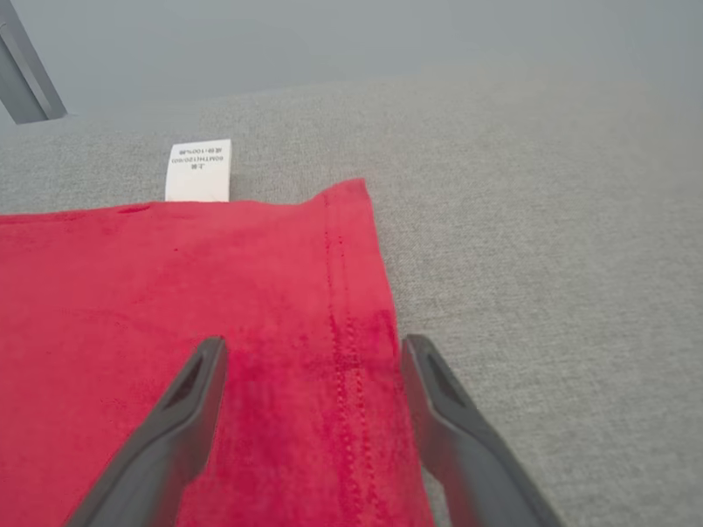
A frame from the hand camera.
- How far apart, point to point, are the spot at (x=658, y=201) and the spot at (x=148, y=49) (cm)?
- 55.3 cm
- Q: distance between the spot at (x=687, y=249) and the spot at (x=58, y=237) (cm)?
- 23.8 cm
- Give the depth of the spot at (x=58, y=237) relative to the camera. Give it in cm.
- 16.2 cm
